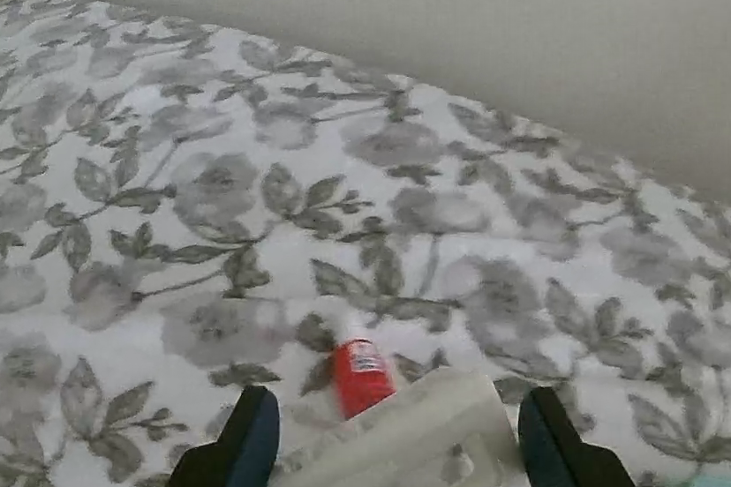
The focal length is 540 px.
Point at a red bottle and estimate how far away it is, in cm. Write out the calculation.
Position in the image: (360, 365)
Edge pixels: (334, 385), (387, 364)
Apparent size = sqrt((387 - 334)^2 + (385 - 364)^2) = 57 px
Actual size ≈ 3.0 cm
Distance from the camera = focal length * actual size / apparent size = 540 * 3.0 / 57 = 28.4 cm
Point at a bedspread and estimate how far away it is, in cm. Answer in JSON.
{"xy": [42, 273], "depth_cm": 30.6}
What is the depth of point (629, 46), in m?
0.407
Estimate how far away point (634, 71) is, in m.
0.421
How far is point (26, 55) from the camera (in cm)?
45.9
